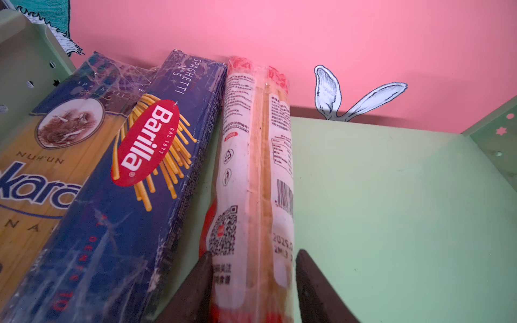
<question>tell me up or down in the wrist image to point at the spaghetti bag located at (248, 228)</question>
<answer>up</answer>
